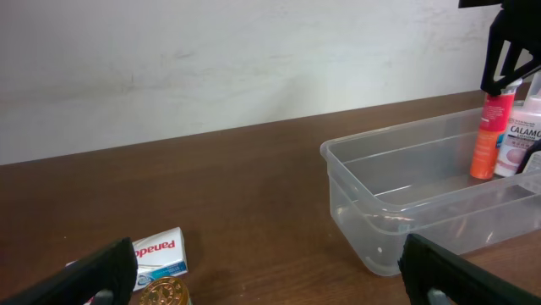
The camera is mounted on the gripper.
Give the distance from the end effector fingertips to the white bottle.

41.5 cm.

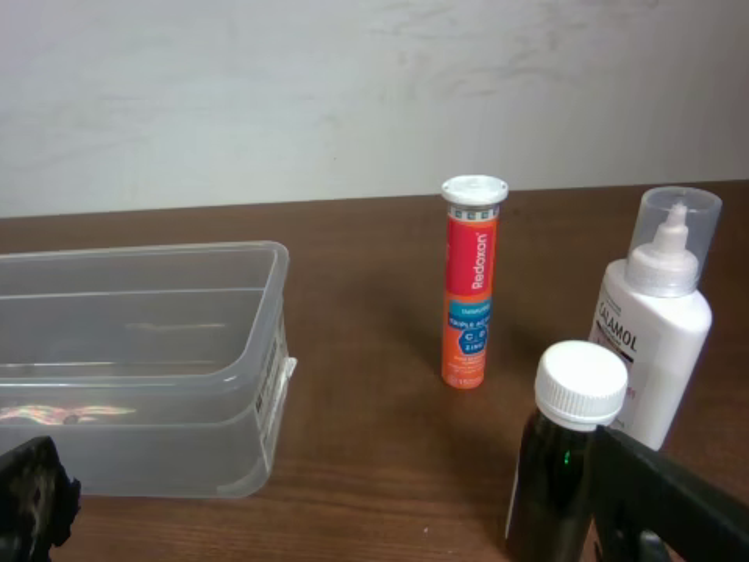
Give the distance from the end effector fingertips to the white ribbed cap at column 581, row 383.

13.4 cm.

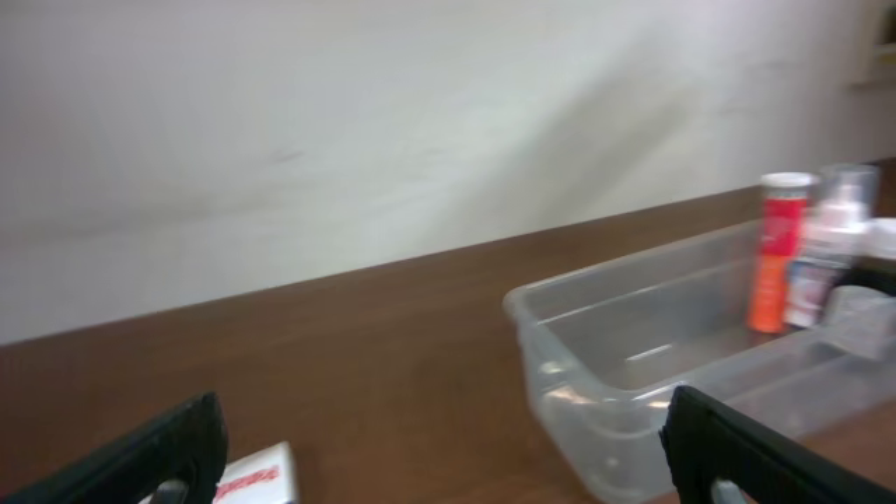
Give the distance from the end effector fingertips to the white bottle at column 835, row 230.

41.0 cm.

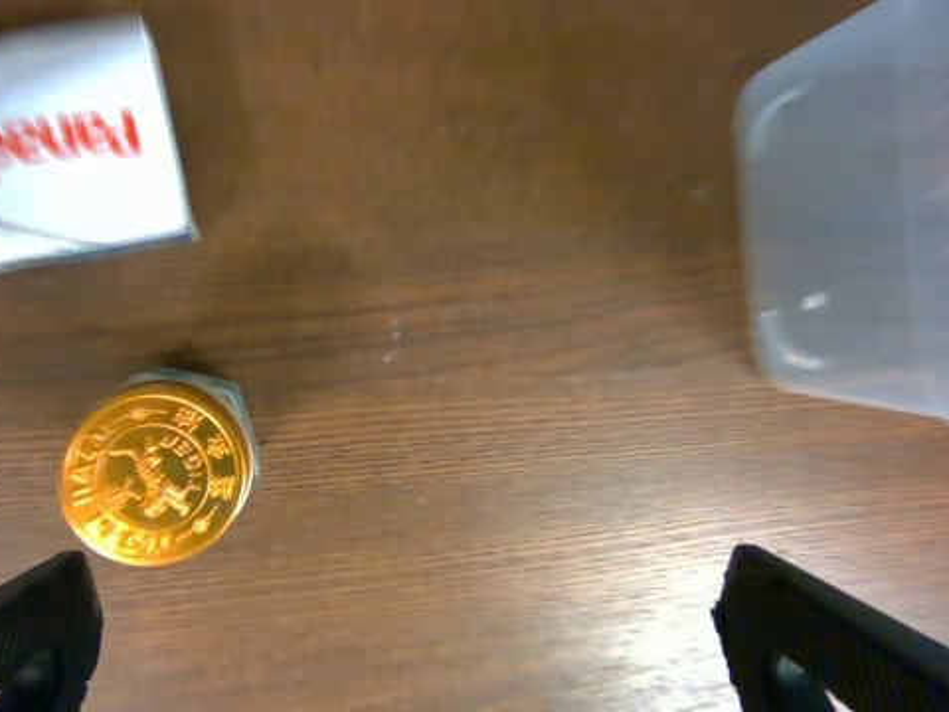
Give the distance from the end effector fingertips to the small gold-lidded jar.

6.9 cm.

